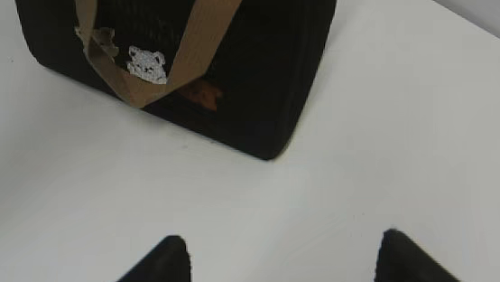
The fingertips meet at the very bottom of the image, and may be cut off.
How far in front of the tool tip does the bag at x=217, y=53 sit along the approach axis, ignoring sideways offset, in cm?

About 24.5 centimetres.

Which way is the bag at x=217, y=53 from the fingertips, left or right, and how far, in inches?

1.9 inches left.

